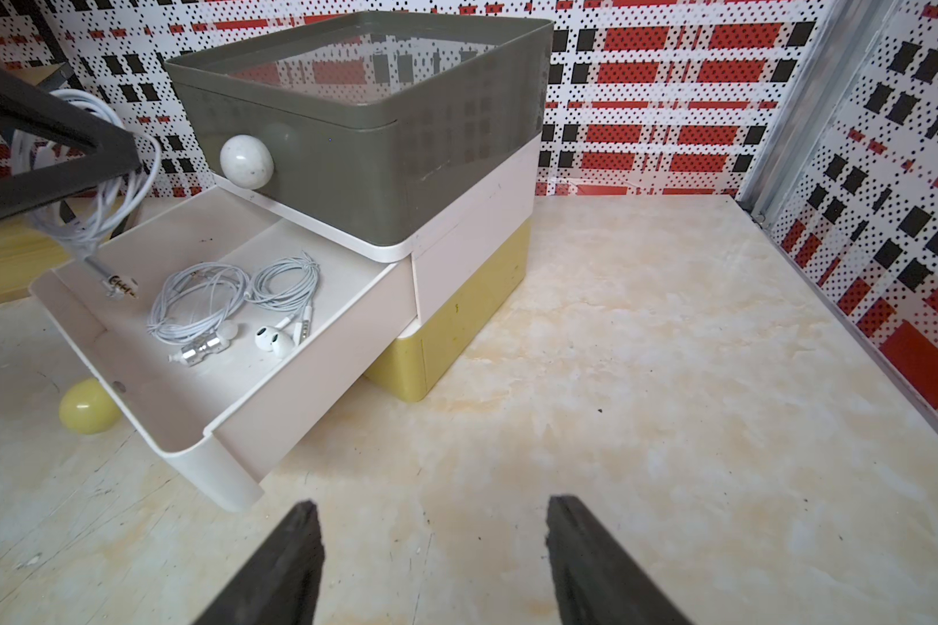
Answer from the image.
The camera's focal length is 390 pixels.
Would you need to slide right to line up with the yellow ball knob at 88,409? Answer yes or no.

no

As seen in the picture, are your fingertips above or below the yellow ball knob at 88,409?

In the picture, the fingertips are below the yellow ball knob at 88,409.

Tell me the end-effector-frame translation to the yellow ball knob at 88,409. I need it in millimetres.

It's 185 mm left, 49 mm down and 98 mm forward in the gripper's frame.

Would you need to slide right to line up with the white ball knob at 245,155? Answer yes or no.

no

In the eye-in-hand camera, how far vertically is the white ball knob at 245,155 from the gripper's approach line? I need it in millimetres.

Moving 62 mm up aligns it.

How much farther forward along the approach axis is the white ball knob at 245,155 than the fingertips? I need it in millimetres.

Still 173 mm.

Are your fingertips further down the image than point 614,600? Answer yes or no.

No.

